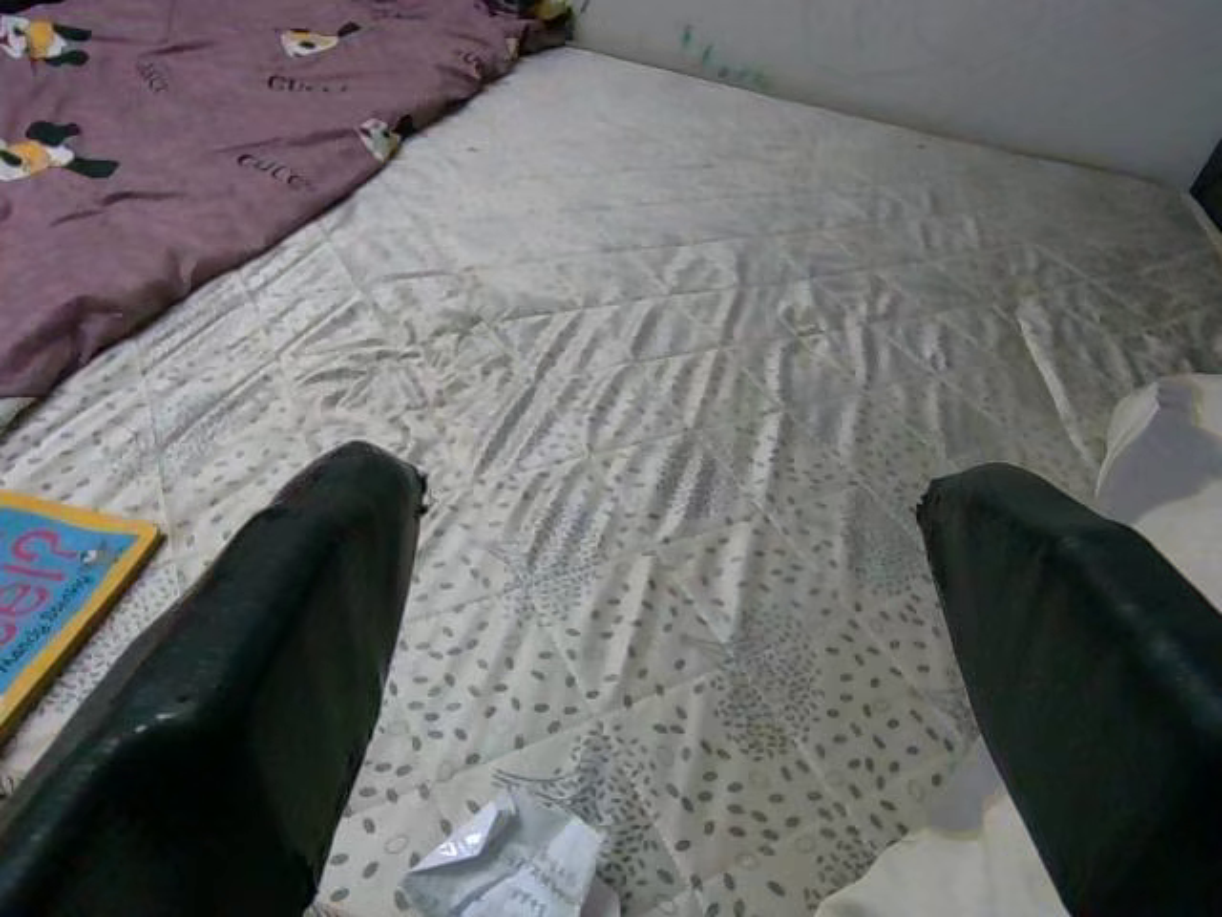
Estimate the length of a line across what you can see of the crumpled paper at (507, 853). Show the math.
Actual span ~ 8.3 cm
Opposite edges: (430, 853), (598, 853)
Apparent span = 598 - 430 = 168 px
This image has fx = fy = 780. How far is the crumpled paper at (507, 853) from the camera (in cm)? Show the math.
Distance from the camera = focal length * actual span / apparent span = 780 * 8.3 / 168 = 38.5 cm
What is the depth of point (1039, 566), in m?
0.076
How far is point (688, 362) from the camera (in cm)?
73.2
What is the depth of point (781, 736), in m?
0.464
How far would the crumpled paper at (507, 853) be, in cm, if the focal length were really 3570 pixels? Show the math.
Distance from the camera = focal length * actual span / apparent span = 3570 * 8.3 / 168 = 176.4 cm
